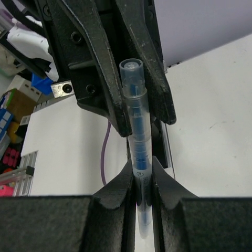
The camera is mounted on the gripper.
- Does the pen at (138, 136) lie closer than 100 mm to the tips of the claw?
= Yes.
